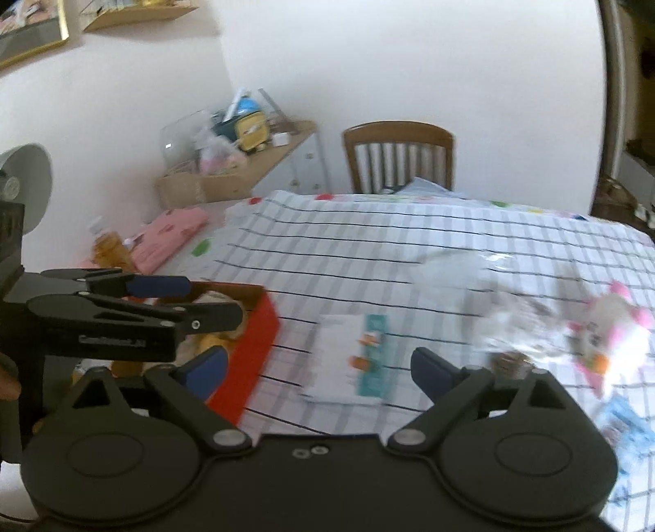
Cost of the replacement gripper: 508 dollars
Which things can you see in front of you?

Checked tablecloth, red box, booklet, plush toy, plastic packaging, bottle, wooden chair, cabinet.

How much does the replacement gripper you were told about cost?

The replacement gripper costs 508 dollars.

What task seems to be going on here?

You seem to be getting ready to pick up or tidy the items on the table.

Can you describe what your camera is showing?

Black gripper fingers are in front of a table with a white checked cloth, holding a red box, a booklet, clear plastic and a pink and white plush toy, with a wooden chair and a cabinet behind it.

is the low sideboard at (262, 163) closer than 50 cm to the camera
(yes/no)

No

